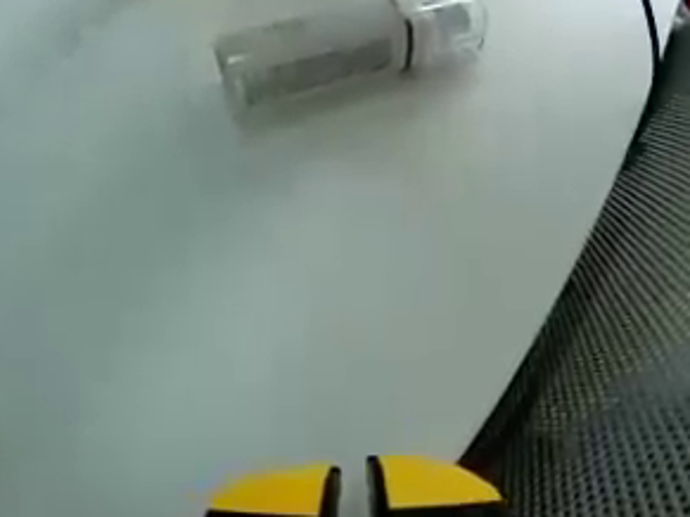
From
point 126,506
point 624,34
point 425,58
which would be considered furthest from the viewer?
point 624,34

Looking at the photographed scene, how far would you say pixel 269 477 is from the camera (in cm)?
10.3

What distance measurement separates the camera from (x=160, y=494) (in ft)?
0.454

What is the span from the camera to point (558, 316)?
0.166 meters

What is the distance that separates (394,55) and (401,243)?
0.290 ft

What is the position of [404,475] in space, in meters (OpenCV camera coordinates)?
(0.013, 0.048, 0.103)

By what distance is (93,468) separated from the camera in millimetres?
142

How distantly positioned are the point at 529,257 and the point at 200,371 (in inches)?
4.80

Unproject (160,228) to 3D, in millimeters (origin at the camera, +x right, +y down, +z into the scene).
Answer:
(-73, -11, 187)

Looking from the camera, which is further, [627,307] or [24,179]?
[24,179]

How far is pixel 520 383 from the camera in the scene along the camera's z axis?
0.509 ft

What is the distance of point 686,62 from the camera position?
0.223 metres

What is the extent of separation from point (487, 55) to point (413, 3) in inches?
1.95

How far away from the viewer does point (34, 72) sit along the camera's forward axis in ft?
0.815

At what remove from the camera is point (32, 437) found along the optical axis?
14.6 cm

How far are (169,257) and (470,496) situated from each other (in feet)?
0.446

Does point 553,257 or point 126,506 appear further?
point 553,257
